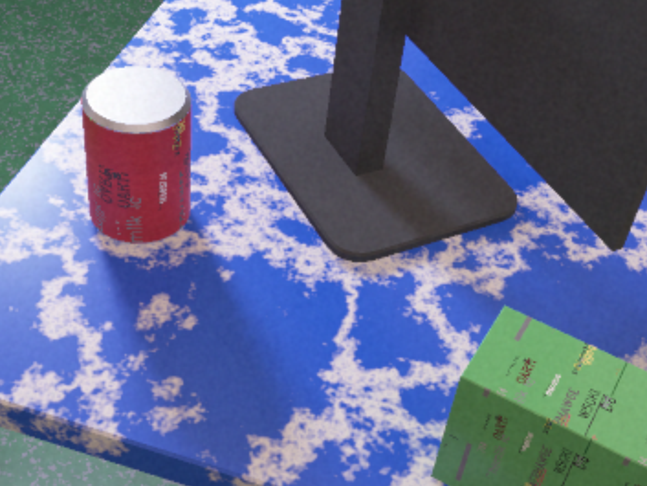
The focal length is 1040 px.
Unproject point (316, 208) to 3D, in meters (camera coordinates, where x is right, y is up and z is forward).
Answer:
(-0.005, 0.027, 0.795)

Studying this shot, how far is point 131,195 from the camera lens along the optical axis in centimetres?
72.5

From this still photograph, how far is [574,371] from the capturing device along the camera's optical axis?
58.3cm

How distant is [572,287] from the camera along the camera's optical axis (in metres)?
0.77

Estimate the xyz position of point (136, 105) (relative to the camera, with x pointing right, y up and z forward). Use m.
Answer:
(-0.126, 0.093, 0.702)

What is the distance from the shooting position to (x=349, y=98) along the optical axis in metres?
0.80

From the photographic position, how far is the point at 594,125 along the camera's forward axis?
0.59 meters

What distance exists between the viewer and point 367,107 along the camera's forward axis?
30.75 inches

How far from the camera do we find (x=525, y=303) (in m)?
0.76

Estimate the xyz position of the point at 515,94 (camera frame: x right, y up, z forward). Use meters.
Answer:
(0.122, 0.094, 0.651)

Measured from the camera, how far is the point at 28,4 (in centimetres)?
242.2

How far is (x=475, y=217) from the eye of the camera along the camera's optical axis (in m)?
0.81
